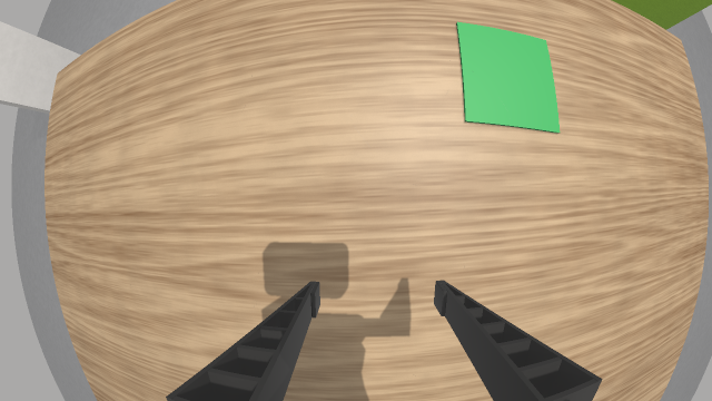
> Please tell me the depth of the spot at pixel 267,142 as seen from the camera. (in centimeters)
22.2cm.
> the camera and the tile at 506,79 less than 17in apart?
Yes.
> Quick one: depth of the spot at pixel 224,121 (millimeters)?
225mm.
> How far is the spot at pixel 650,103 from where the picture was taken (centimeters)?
18.9cm.
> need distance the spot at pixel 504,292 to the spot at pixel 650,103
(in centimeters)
31.6cm.
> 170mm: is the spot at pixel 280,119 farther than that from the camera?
Yes.
